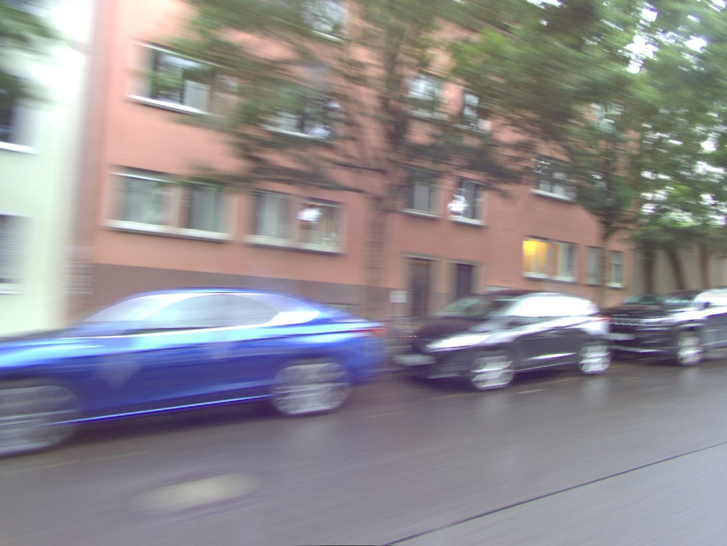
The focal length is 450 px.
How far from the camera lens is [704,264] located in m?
23.1

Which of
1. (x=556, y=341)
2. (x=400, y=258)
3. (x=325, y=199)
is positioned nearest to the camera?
(x=556, y=341)

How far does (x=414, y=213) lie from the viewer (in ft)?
45.3

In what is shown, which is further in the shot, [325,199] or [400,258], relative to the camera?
[400,258]

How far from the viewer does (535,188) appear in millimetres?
16490

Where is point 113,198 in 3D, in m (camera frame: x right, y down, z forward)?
(-5.74, -1.64, 10.08)

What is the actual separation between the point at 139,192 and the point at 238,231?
2410 millimetres

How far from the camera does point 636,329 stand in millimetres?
9088

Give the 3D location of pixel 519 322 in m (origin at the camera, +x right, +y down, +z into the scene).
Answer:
(2.36, 0.73, 6.88)

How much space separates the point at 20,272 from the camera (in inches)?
354

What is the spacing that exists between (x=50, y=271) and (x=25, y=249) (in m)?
0.61

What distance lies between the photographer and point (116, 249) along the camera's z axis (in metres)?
9.95

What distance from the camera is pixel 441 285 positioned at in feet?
46.6

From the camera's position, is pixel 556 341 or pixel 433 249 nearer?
pixel 556 341

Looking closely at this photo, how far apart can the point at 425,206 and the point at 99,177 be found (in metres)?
9.39

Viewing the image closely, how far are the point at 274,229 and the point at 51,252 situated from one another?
5084mm

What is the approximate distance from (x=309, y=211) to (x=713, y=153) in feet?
40.1

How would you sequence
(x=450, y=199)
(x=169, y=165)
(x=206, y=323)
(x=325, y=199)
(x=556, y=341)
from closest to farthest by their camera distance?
(x=206, y=323) < (x=556, y=341) < (x=169, y=165) < (x=325, y=199) < (x=450, y=199)

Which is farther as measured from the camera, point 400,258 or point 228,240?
point 400,258

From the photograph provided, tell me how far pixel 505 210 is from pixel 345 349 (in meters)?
11.8

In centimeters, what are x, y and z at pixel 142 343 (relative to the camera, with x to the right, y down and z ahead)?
(-215, 66, 429)

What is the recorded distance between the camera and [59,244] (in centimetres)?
943

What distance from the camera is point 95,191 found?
9.79m
